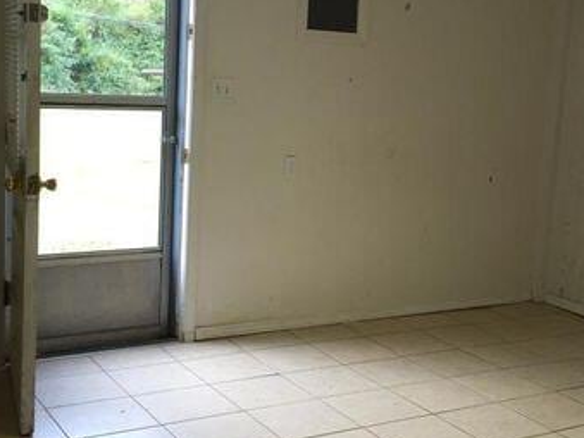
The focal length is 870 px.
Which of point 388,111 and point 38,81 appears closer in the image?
point 38,81

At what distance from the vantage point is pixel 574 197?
5412mm

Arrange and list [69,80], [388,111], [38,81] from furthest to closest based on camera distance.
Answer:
[388,111], [69,80], [38,81]

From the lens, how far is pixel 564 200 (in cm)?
549

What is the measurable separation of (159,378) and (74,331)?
60 centimetres

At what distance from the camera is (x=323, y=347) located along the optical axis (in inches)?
179

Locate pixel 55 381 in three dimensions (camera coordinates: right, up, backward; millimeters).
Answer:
(-1031, -712, -3939)

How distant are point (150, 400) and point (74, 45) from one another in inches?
65.4

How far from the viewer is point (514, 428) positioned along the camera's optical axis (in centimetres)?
366

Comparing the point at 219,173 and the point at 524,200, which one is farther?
the point at 524,200

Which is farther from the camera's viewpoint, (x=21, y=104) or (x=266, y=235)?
(x=266, y=235)

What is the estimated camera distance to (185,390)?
3907 mm

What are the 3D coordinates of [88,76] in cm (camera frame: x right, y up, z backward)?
(-95, 67, -416)

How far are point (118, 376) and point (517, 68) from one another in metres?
3.01

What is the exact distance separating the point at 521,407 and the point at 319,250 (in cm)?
145

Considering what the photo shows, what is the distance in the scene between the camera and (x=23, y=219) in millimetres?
3346

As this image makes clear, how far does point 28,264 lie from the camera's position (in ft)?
10.9

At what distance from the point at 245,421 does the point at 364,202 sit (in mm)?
1707

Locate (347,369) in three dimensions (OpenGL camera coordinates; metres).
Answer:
(0.27, -0.73, -4.25)

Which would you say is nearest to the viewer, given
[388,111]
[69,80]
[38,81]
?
[38,81]

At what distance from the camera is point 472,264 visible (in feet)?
17.8

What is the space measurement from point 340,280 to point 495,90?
4.99 ft

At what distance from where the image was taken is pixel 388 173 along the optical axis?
4.97 metres
